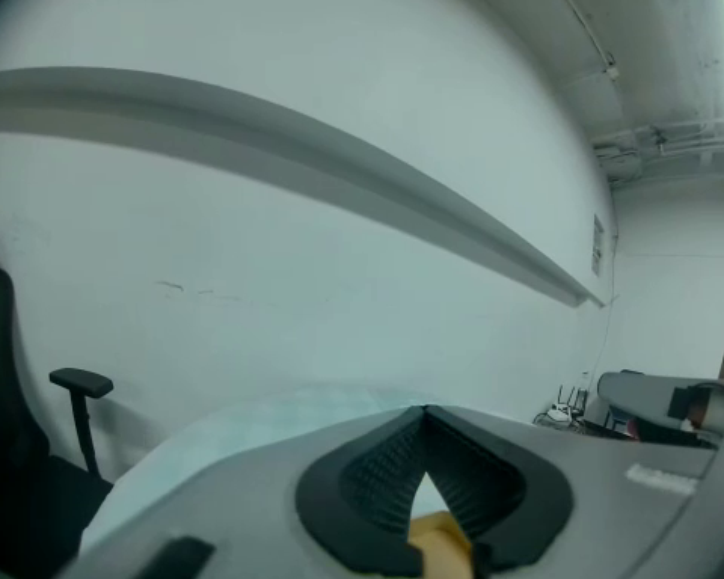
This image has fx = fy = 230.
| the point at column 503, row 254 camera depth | 112.4 centimeters. |
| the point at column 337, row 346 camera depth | 80.1 centimeters. |
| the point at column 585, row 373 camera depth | 182.6 centimeters. |
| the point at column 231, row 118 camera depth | 62.0 centimeters. |
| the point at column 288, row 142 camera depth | 71.3 centimeters. |
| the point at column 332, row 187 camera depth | 77.9 centimeters. |
